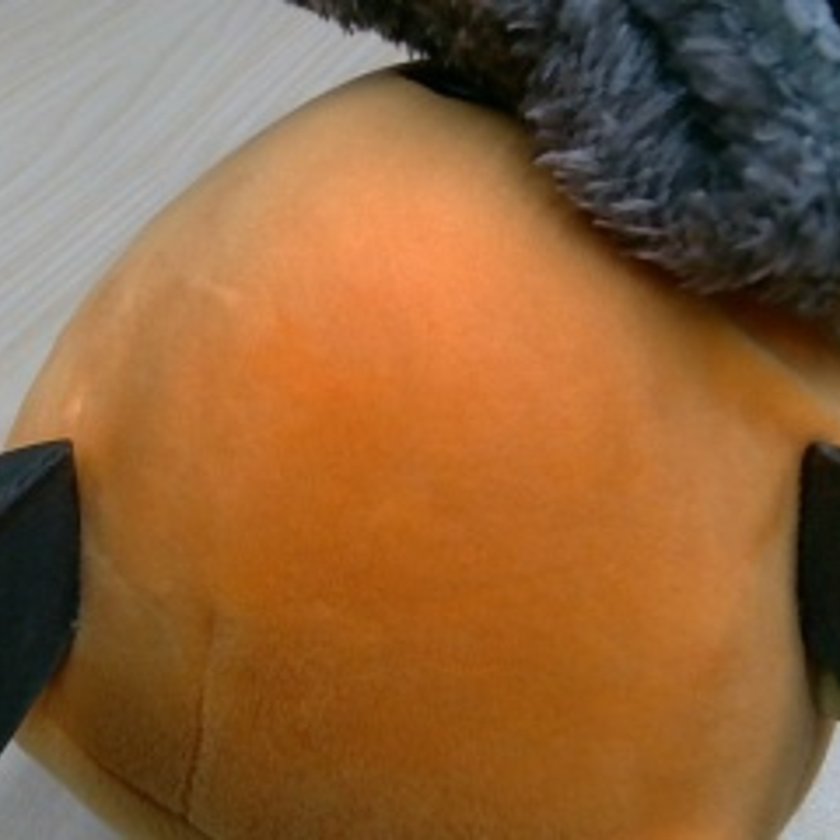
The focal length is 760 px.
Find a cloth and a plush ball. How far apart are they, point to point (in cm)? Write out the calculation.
Cloth: pixel (831, 152), depth ≈ 7.3 cm
Plush ball: pixel (439, 439), depth ≈ 7.6 cm
Gap in the image plane ≈ 4.7 cm
Depth gap = 7.6 − 7.3 = 0.3 cm
Straight-line distance = √(gap in the image plane² + depth gap²) = √(4.7² + 0.3²) = 4.7 cm
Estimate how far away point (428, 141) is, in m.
0.084
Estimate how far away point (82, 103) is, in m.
0.308
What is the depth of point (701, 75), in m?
0.076
